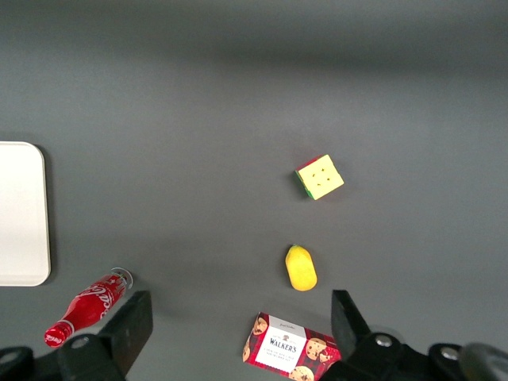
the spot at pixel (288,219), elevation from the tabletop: 0 millimetres.
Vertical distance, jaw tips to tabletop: 411 millimetres.
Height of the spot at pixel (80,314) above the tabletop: 135 millimetres.
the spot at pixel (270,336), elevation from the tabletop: 40 millimetres.
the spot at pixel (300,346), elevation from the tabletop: 41 millimetres.
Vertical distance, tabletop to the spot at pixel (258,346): 41 millimetres.
